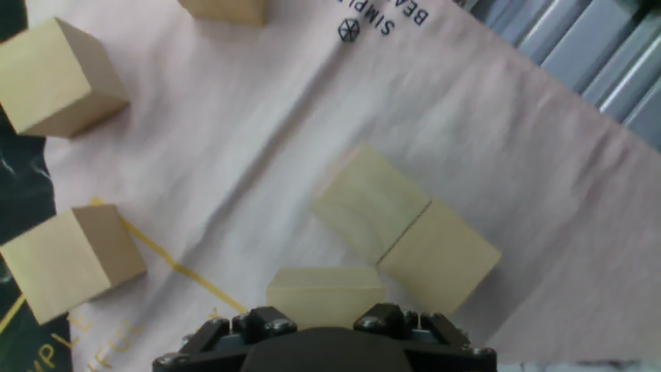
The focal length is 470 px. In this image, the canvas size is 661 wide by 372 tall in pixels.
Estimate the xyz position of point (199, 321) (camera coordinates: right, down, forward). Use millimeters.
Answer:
(-107, 112, 373)

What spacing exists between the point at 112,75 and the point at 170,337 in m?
0.209

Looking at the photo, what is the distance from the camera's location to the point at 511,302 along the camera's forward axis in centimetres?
36.8

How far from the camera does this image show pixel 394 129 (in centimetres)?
36.9

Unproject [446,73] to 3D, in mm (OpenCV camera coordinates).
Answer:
(89, -84, 366)

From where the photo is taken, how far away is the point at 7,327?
37.4cm

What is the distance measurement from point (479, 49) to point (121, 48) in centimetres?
28.3

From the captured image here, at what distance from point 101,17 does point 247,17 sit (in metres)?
0.124

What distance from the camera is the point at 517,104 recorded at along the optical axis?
1.200 feet

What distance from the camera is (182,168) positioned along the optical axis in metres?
0.373

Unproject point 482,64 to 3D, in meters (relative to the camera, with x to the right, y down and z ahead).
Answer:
(0.116, -0.091, 0.365)

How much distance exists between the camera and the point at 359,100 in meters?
0.369

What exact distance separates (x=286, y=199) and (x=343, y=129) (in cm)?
7.2

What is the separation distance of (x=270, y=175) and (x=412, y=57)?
146 mm

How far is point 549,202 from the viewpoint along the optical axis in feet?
1.201

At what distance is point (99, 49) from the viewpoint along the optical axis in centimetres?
36.4

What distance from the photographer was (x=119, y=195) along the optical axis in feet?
1.228

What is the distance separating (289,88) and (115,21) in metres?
0.150
